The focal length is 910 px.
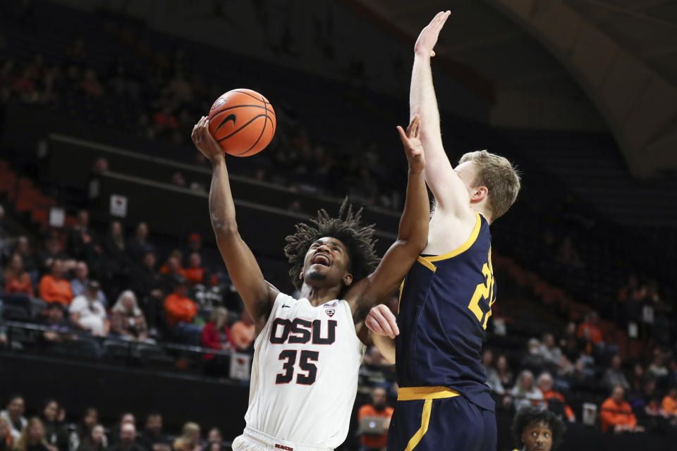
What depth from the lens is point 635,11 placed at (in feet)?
64.1

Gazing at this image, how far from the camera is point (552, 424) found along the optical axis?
6082 mm

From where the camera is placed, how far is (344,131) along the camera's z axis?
22109 millimetres

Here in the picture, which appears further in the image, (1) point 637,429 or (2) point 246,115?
(1) point 637,429

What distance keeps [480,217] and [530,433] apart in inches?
88.3

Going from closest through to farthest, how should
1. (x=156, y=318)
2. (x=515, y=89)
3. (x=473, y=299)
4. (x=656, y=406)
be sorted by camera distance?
(x=473, y=299) → (x=156, y=318) → (x=656, y=406) → (x=515, y=89)

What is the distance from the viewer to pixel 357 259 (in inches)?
202

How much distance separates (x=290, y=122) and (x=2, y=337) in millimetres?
10402

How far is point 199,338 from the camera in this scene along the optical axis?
1156 centimetres

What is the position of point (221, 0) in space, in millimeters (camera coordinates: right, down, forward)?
(-2914, -5592, 22547)

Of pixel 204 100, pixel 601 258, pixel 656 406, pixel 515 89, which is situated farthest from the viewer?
pixel 515 89

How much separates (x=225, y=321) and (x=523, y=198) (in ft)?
41.6

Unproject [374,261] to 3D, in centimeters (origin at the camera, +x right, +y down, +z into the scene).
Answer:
(21, 20, 513)

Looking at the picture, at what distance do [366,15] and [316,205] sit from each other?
986cm

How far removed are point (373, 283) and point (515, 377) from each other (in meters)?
9.77

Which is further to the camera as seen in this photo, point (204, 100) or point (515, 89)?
point (515, 89)

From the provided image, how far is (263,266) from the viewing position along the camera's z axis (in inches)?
565

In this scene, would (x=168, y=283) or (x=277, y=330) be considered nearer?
(x=277, y=330)

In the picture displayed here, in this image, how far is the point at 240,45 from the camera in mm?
22766

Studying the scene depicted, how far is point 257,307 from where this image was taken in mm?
4766

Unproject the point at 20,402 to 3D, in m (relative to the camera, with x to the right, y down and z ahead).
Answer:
(-3.25, 1.81, 9.29)

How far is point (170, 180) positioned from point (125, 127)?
1470mm

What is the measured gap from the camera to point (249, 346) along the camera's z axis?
11672 mm
